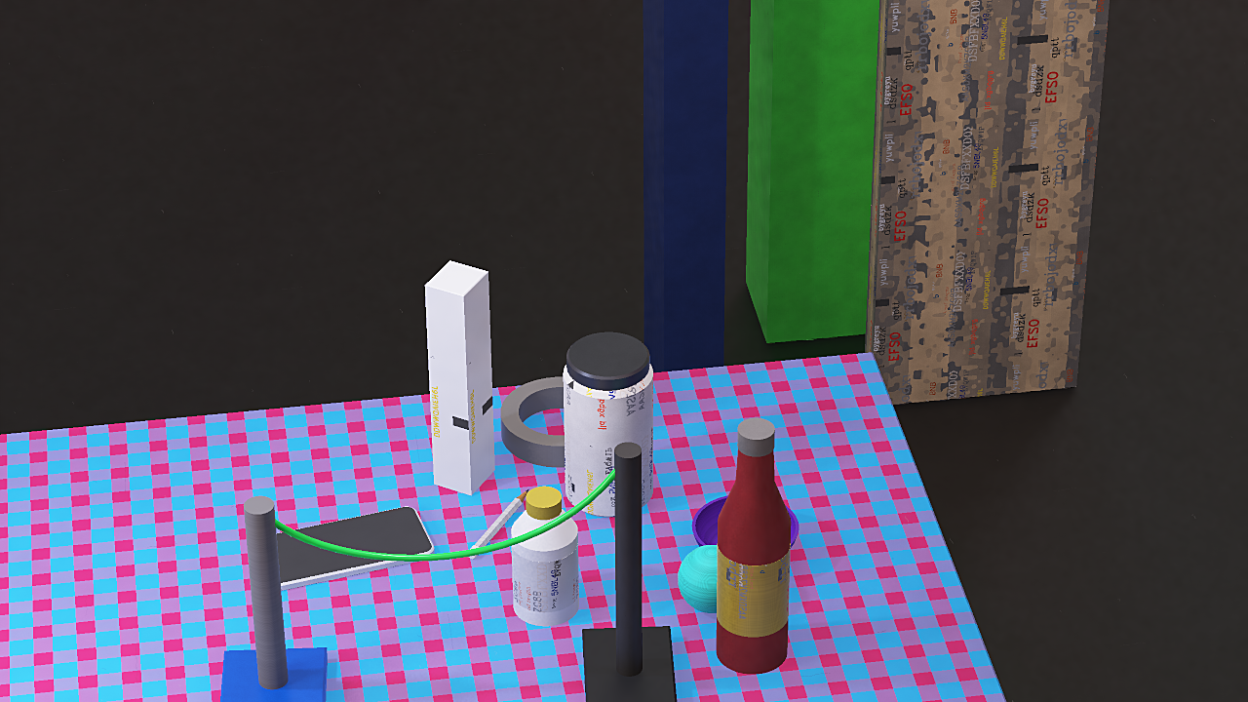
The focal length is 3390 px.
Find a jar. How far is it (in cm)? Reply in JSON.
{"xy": [605, 414], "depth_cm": 293.9}
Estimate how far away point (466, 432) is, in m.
3.00
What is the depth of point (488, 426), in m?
3.03
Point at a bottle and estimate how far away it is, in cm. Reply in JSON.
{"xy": [545, 563], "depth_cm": 284.6}
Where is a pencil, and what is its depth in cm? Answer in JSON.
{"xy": [499, 523], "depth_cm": 299.1}
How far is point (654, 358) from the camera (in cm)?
449.1
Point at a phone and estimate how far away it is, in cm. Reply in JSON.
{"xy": [355, 534], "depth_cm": 297.8}
